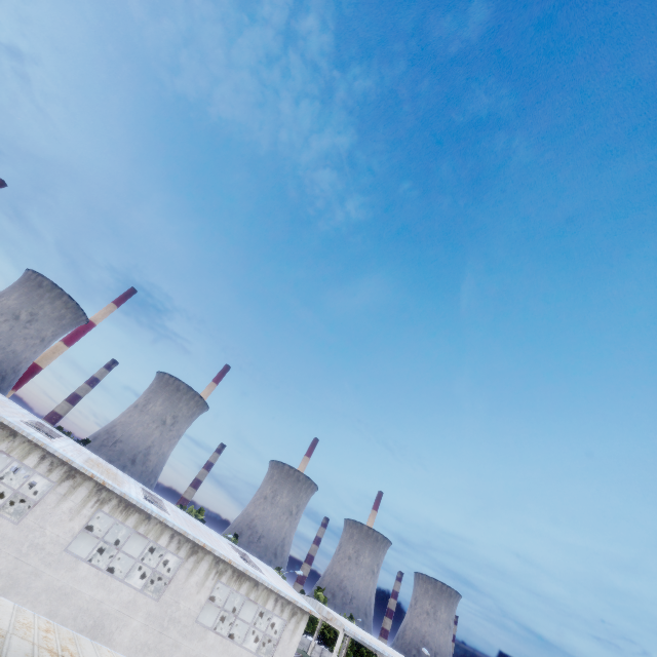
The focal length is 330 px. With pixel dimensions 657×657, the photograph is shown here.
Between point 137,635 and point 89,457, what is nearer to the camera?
point 137,635

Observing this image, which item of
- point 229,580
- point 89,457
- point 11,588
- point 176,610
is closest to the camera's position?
point 11,588

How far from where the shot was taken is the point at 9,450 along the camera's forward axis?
53.1ft

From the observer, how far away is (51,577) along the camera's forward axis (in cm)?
1568

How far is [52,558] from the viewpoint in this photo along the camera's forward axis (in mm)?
15883

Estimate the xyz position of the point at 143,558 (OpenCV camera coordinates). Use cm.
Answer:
(-1706, 2122, 3025)

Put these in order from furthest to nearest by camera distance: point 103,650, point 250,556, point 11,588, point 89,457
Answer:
1. point 250,556
2. point 89,457
3. point 11,588
4. point 103,650

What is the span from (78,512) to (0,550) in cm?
293

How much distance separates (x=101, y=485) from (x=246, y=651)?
1287cm

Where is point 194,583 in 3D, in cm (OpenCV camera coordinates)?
(-763, 1452, 1870)

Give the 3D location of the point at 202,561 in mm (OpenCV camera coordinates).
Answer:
(-7375, 13636, 19266)

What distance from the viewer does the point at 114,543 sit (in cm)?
2945

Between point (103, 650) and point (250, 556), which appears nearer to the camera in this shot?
point (103, 650)

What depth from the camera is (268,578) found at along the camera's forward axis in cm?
2217

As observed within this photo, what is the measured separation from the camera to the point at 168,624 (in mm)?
17547

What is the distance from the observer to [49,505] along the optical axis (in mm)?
16391

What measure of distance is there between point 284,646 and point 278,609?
201cm

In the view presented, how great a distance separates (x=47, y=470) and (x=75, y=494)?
1.82 meters

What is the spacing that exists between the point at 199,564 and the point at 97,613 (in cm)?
490

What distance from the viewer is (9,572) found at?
15.0 meters

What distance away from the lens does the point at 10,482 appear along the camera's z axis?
27000 millimetres

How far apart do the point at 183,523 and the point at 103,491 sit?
571cm
